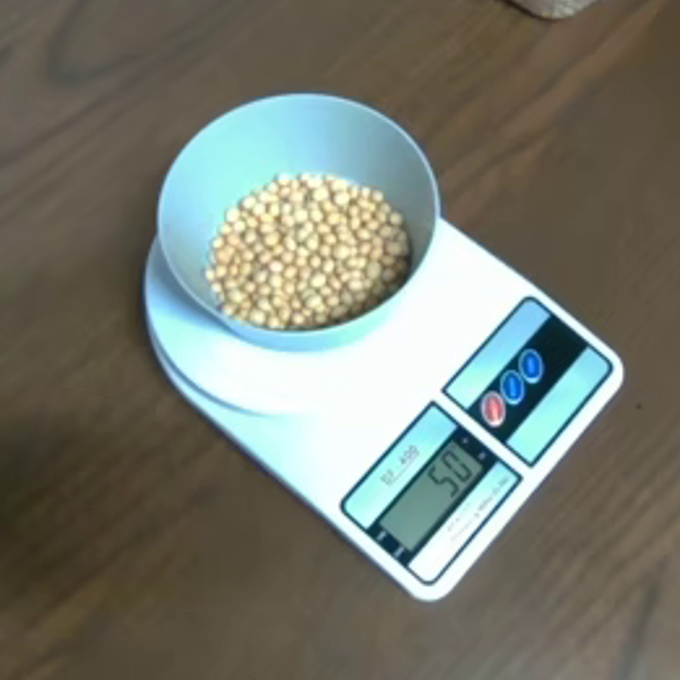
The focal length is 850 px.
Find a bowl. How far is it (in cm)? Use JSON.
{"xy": [293, 131], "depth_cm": 39.4}
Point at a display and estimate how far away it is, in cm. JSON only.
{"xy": [412, 517], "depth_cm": 38.6}
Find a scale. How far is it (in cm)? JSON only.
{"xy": [412, 425], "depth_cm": 39.6}
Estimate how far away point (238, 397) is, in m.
0.387
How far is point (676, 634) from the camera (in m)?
0.385
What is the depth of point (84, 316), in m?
0.443
